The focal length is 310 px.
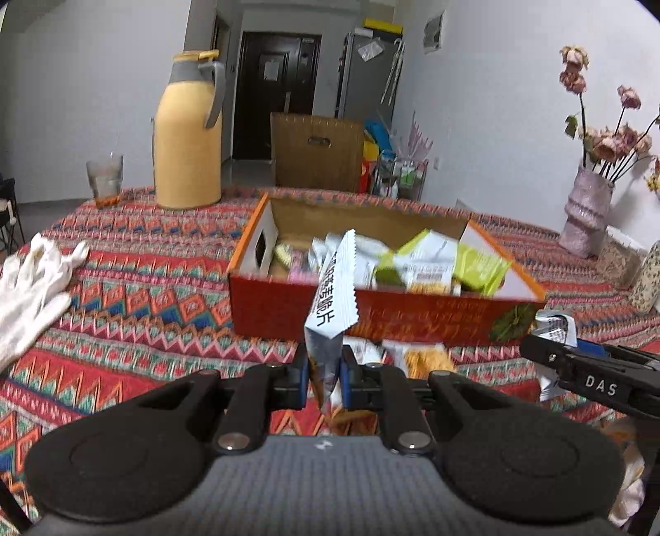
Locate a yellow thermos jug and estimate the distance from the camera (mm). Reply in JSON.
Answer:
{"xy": [187, 131], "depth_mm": 472}

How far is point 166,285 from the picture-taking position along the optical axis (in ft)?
1.08

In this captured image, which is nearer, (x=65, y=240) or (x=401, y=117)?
(x=65, y=240)

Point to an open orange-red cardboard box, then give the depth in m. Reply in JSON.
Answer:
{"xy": [371, 313], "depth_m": 0.264}

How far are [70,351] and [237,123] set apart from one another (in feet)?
15.74

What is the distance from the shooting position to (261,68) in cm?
380.8

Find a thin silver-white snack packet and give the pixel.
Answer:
[334, 289]

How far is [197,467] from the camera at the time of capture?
0.05m

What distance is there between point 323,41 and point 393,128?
91.18 inches

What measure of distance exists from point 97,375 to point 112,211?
1.435 feet

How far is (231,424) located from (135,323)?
0.859 feet

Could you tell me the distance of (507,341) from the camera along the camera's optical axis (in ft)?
0.97

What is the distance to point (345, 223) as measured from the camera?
459 mm

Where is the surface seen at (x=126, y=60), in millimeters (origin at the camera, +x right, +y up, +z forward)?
(-1771, 1918, 1805)

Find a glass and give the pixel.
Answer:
(105,177)

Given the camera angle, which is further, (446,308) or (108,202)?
(108,202)

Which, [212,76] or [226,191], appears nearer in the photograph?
[212,76]

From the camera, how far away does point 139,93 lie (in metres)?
2.01

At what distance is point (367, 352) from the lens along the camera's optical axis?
0.854ft

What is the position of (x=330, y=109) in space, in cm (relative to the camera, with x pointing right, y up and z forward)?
(7.3, 253.4, 424.6)

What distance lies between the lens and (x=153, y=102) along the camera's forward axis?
2.08m
